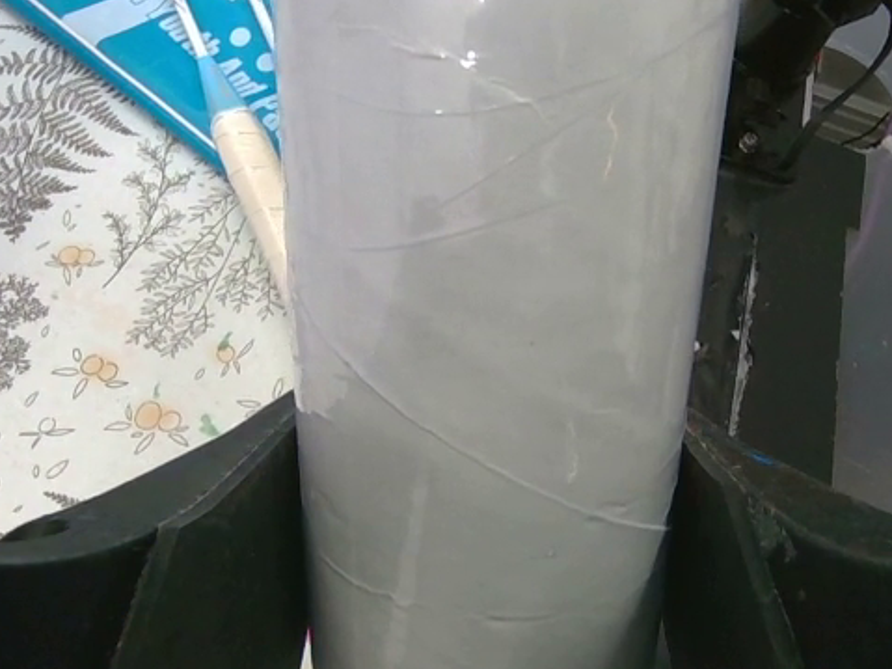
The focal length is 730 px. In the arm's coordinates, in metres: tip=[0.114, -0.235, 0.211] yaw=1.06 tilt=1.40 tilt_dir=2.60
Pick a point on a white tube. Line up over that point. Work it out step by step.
White tube: at (505, 27)
Where the gripper would land: (487, 397)
Error right in the image ≈ -0.013 m, after correcting for the viewing angle (in raw pixels, the point is right of the landing spot)
Error up in the image ≈ 0.003 m
Image right, in the arm's axes = (cos(yaw), sin(yaw)) = (cos(1.06), sin(1.06)) = (0.489, 0.872)
Image up, in the arm's axes = (-sin(yaw), cos(yaw)) = (-0.872, 0.489)
Move = error right × image right + error up × image up = -0.013 × (0.489, 0.872) + 0.003 × (-0.872, 0.489) = (-0.009, -0.010) m
Target = tip + move = (0.114, -0.235) + (-0.009, -0.010) = (0.105, -0.245) m
Distance to move = √((-0.009)² + (-0.010)²) = 0.013 m
Lined up already (within 0.02 m)? 0.013 < 0.02, so yes
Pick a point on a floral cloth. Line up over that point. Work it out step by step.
Floral cloth: at (101, 328)
Where the gripper would land: (487, 397)
Error right in the image ≈ -0.153 m
Error up in the image ≈ 0.100 m
Image right, in the arm's axes = (cos(yaw), sin(yaw)) = (cos(1.06), sin(1.06)) = (0.489, 0.872)
Image up, in the arm's axes = (-sin(yaw), cos(yaw)) = (-0.872, 0.489)
Move = error right × image right + error up × image up = -0.153 × (0.489, 0.872) + 0.100 × (-0.872, 0.489) = (-0.162, -0.085) m
Target = tip + move = (0.114, -0.235) + (-0.162, -0.085) = (-0.048, -0.320) m
Distance to move = √((-0.162)² + (-0.085)²) = 0.183 m
Lined up already (within 0.02 m)? 0.183 ≥ 0.02, so no
